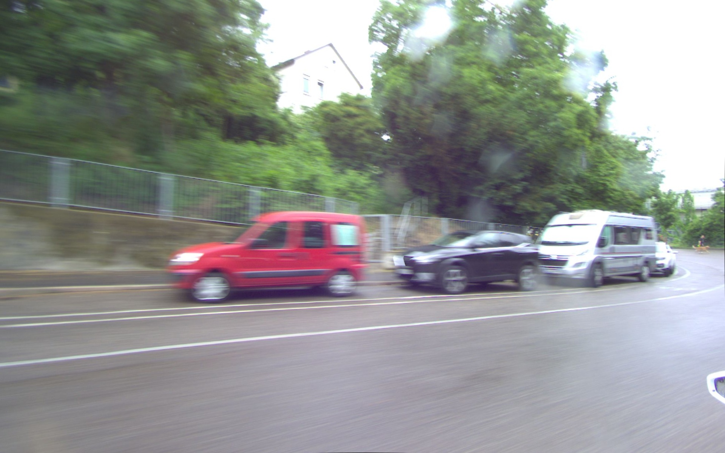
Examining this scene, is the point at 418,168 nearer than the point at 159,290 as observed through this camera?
No

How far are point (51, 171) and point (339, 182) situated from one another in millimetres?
8847

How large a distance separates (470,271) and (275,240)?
4836 mm

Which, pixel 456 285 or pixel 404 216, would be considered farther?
pixel 404 216

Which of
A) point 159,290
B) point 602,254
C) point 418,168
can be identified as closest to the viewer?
point 159,290

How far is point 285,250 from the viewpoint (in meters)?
7.43

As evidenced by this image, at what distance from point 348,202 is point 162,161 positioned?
7071 millimetres

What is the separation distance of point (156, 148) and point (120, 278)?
4.44m

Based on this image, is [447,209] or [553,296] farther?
[447,209]

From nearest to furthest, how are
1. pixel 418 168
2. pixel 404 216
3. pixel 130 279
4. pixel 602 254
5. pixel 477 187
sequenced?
pixel 130 279, pixel 602 254, pixel 404 216, pixel 477 187, pixel 418 168

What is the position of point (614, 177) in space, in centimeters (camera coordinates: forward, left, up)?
(1869, -1251, 252)

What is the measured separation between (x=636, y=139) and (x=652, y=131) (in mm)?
1367

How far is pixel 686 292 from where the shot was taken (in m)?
9.71

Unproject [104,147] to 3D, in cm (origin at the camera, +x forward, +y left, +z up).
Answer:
(1070, 751, 228)

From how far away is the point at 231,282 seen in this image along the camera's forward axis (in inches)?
274

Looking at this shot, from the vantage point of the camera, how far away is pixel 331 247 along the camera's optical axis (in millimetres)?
7907

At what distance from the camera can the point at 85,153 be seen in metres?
10.2

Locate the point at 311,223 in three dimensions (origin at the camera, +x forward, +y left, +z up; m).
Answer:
(9.11, 1.31, 0.13)

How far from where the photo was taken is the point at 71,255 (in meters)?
8.92

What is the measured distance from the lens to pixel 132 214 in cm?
957

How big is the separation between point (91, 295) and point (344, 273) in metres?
4.79

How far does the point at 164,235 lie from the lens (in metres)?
9.80

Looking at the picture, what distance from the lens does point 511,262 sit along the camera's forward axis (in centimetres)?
1007
